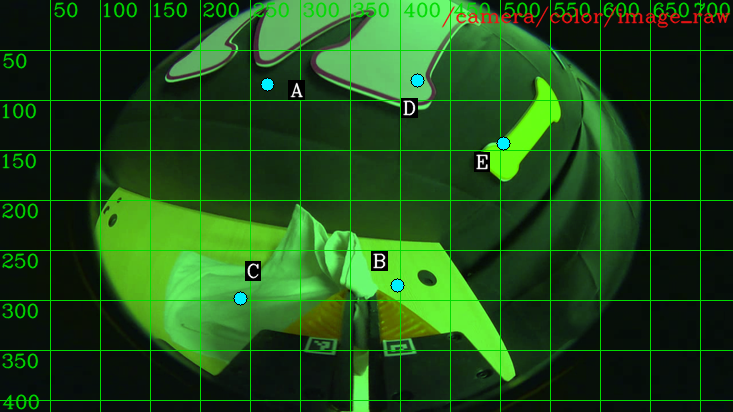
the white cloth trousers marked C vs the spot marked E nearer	the white cloth trousers marked C
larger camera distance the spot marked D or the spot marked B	the spot marked B
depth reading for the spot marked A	124 millimetres
